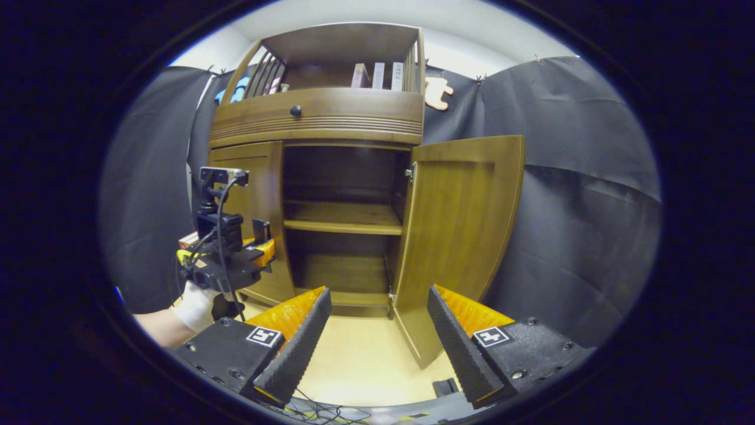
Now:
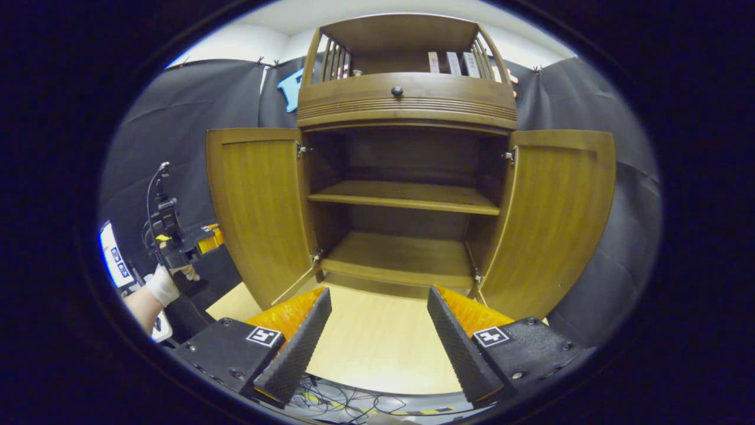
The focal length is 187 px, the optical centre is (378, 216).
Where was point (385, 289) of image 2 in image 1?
hidden
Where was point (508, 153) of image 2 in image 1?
[408, 170]
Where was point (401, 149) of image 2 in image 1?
[315, 166]
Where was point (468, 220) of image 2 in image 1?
[384, 238]
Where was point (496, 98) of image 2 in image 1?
[403, 111]
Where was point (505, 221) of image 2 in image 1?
[406, 240]
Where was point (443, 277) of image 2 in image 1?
[363, 296]
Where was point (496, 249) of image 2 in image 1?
[402, 268]
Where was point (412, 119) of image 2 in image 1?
[307, 139]
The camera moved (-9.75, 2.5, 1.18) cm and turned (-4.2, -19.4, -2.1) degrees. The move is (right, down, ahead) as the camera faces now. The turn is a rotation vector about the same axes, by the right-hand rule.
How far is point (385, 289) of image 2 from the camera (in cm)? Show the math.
Match in image 1: hidden, so can't triangulate
Depth: about 65.2 cm
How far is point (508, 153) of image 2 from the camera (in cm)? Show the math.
Match in image 1: (408, 170)
Lens distortion: too large to triangulate
Depth: about 33.0 cm
